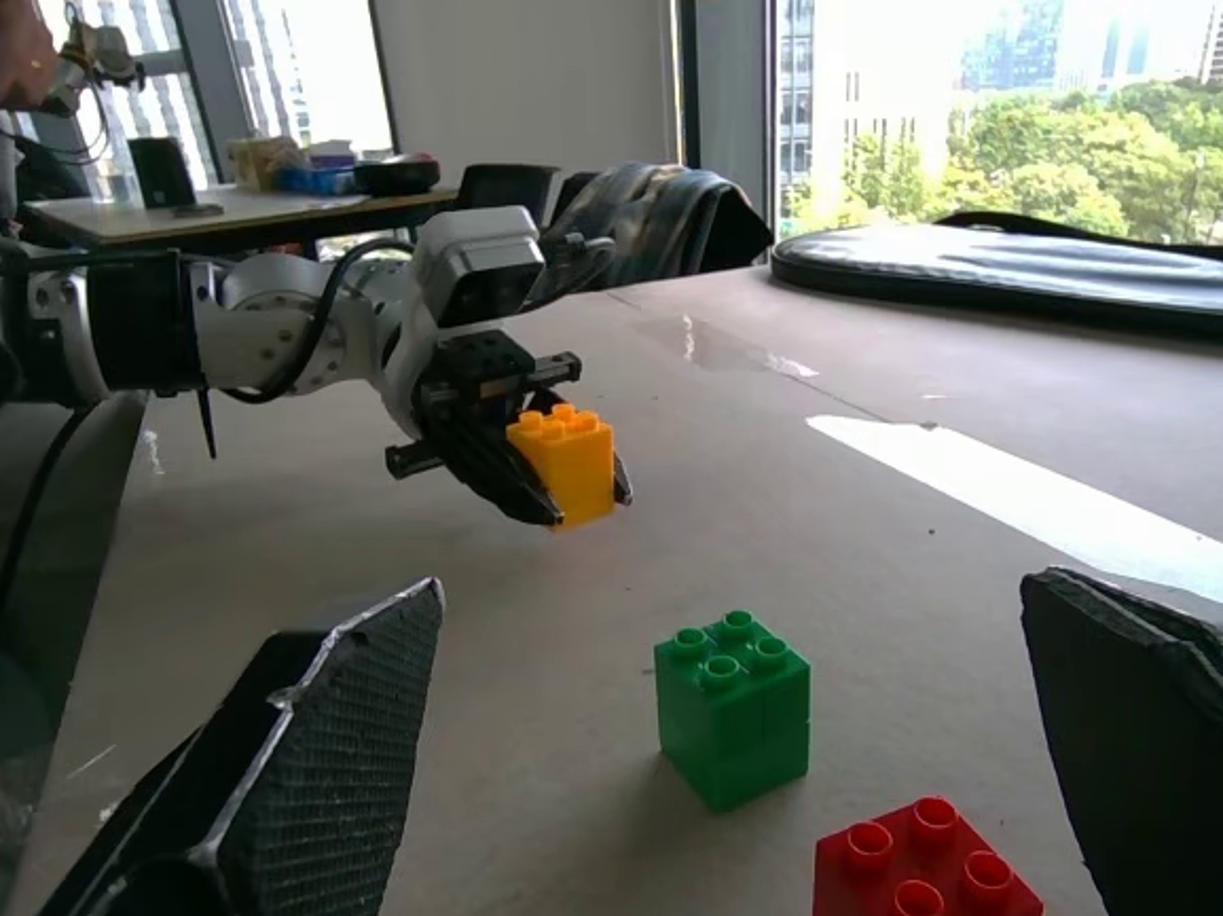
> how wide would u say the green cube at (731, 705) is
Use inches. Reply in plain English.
A grasp on the green cube at (731, 705) requires a jaw opening of about 1.7 in.
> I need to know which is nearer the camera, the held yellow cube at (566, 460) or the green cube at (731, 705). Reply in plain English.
Of the held yellow cube at (566, 460) and the green cube at (731, 705), the camera is closer to the green cube.
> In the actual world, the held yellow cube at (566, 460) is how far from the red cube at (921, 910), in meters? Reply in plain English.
The 3D distance between the held yellow cube at (566, 460) and the red cube at (921, 910) comes to 0.237 m.
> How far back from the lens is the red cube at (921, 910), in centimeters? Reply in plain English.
Seen from the camera, the red cube at (921, 910) lies at a depth of 15.4 cm.
